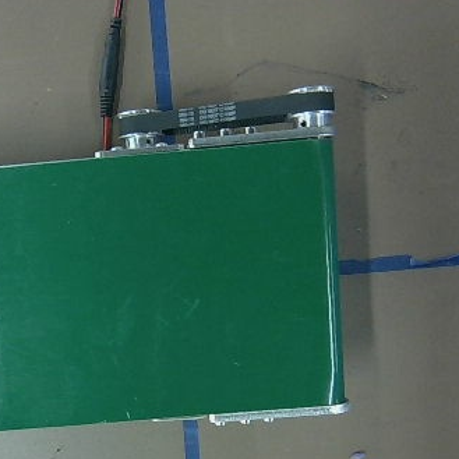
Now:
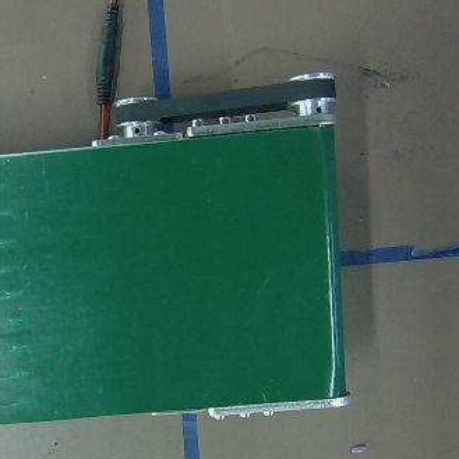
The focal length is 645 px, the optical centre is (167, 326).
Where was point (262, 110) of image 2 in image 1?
[263, 122]
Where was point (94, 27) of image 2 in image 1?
[97, 40]
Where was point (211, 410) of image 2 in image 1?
[212, 417]
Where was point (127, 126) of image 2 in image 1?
[130, 137]
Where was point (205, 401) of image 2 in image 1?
[206, 407]
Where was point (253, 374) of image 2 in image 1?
[253, 381]
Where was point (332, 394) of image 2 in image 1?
[331, 401]
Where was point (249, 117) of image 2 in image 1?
[249, 129]
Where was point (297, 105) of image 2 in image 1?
[297, 117]
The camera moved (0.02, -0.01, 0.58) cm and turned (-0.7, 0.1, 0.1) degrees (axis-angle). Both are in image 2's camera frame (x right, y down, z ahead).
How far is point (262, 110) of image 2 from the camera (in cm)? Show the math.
Match in image 1: (263, 122)
Lens distortion: small
Without the rotation = (263, 122) rotated by (0.7, -0.1, -0.1) degrees = (262, 113)
Disparity in y = 113 − 110 = 3 px, too small to triangulate
Depth ≈ 35.1 cm
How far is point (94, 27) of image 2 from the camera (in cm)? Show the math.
Match in image 1: (97, 40)
Lens distortion: small
Without the rotation = (97, 40) rotated by (0.7, -0.1, -0.1) degrees = (95, 31)
Disparity in y = 31 − 27 = 4 px, too small to triangulate
Depth ≈ 40.1 cm
